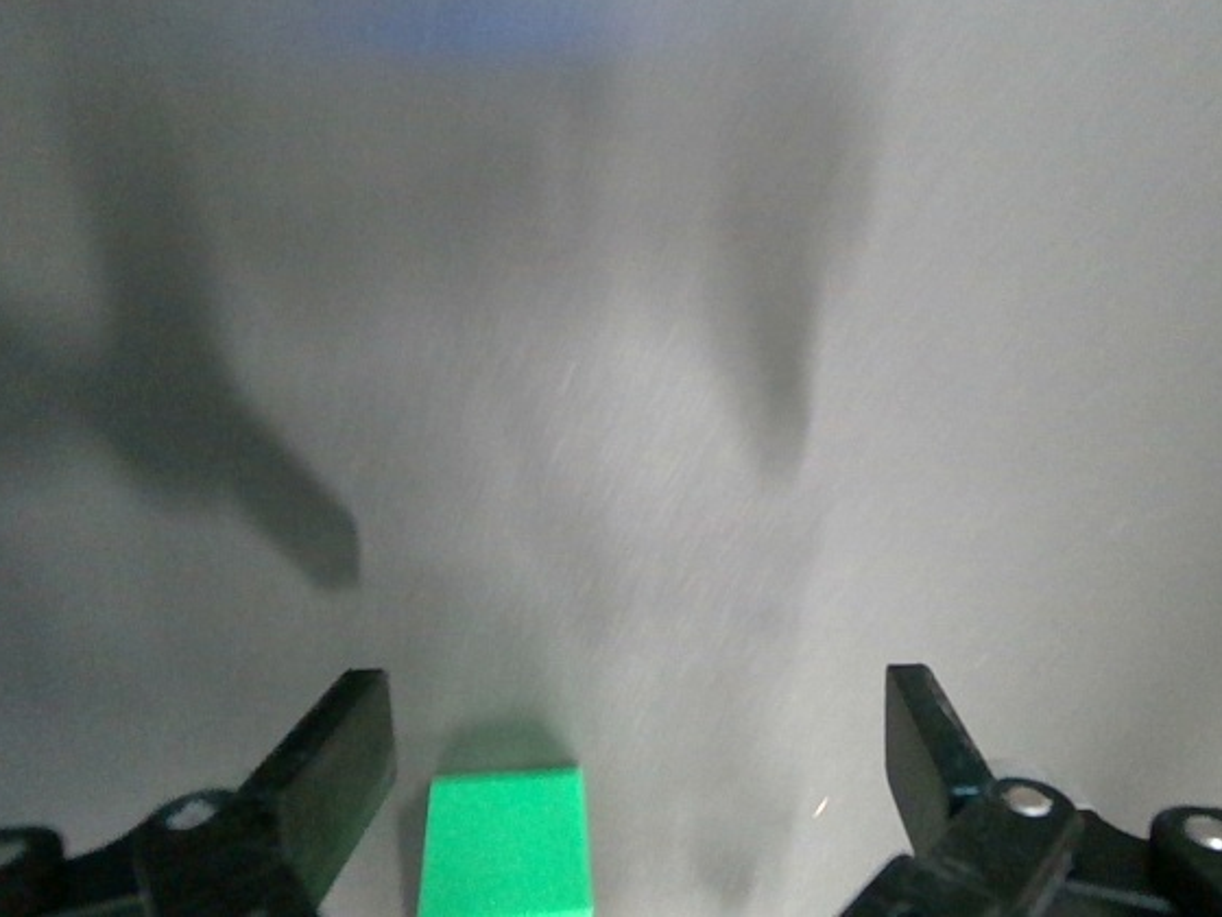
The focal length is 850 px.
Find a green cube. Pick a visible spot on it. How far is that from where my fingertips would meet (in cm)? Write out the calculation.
Where the fingertips would meet: pixel (641, 722), depth ≈ 16.4 cm
Green cube: pixel (505, 841), depth ≈ 17.6 cm
Forward = object depth - fingertip depth = 17.6 - 16.4 = 1.2 cm
Right of the fingertips ≈ -2.9 cm
Down from the fingertips ≈ 3.0 cm
Distance = sqrt(forward^2 + right^2 + down^2) = sqrt(1.2^2 + (-2.9)^2 + 3.0^2) = 4.3 cm
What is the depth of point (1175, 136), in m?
0.148
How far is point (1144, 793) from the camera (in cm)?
26.9
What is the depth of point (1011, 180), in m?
0.146
